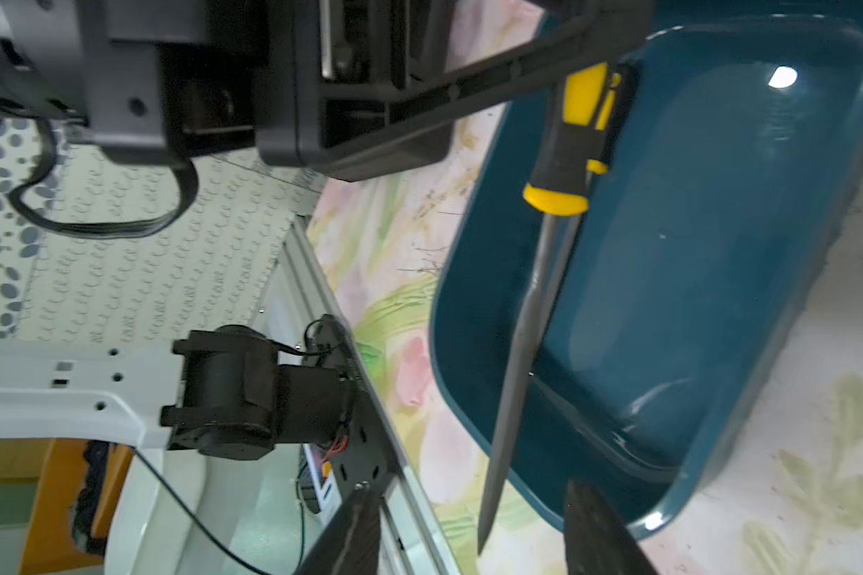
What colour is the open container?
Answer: Dark teal blue
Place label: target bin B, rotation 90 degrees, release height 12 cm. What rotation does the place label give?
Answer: The label gives a rotation of 90 degrees.
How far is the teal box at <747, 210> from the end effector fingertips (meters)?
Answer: 0.19 m.
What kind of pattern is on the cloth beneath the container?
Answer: Floral
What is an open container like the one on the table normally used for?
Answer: Holding or storing things
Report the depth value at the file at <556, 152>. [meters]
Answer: 0.12 m.
